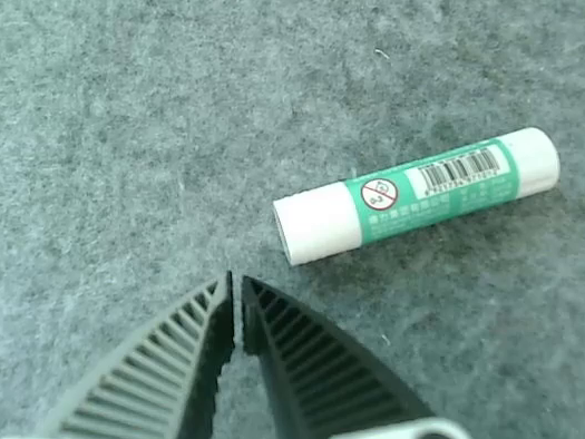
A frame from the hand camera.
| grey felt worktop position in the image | (x=86, y=106) |
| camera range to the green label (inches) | 5.5 |
